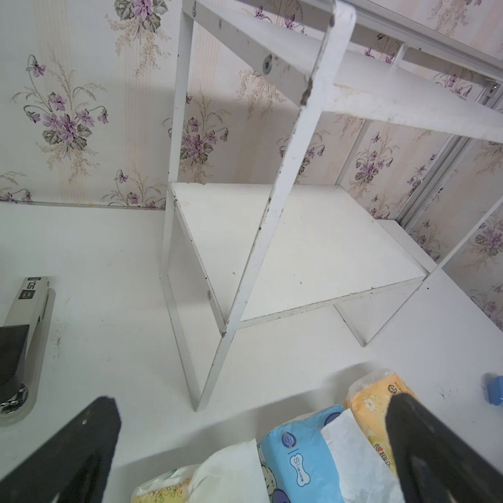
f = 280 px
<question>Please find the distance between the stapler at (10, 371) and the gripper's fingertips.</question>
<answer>Roughly 28 cm</answer>
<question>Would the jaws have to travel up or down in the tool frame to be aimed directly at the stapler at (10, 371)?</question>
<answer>Down</answer>
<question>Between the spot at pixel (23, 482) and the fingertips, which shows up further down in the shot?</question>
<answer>The spot at pixel (23, 482)</answer>
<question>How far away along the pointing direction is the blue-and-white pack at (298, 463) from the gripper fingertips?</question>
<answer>Roughly 9 cm</answer>
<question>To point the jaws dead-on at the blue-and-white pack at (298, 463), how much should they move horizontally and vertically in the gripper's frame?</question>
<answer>Right by 4 cm; down by 20 cm</answer>
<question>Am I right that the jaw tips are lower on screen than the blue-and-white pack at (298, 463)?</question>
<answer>No</answer>
